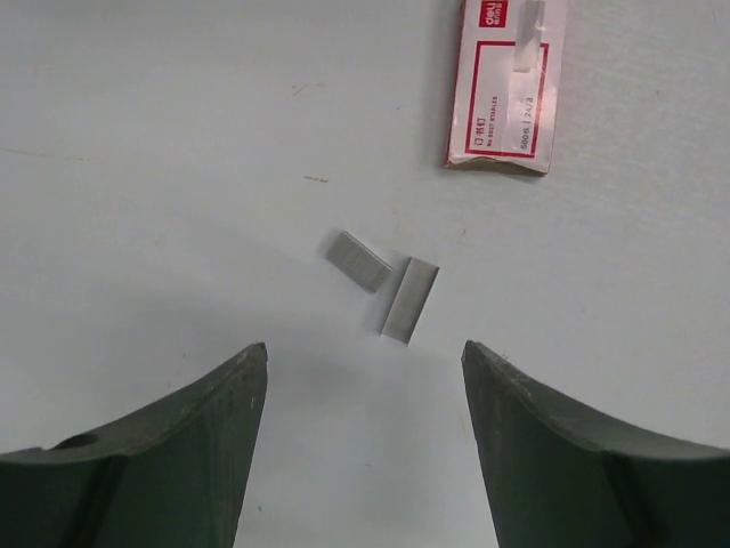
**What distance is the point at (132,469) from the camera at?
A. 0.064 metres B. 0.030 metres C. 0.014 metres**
A

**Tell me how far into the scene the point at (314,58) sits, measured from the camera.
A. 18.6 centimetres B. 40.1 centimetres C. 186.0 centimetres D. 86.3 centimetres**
A

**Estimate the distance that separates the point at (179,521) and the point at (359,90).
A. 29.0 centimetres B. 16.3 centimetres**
B

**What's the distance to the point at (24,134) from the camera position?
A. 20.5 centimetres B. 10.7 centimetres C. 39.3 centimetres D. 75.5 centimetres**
A

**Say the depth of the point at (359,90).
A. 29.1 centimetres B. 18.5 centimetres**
B

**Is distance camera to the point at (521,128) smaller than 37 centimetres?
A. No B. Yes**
B

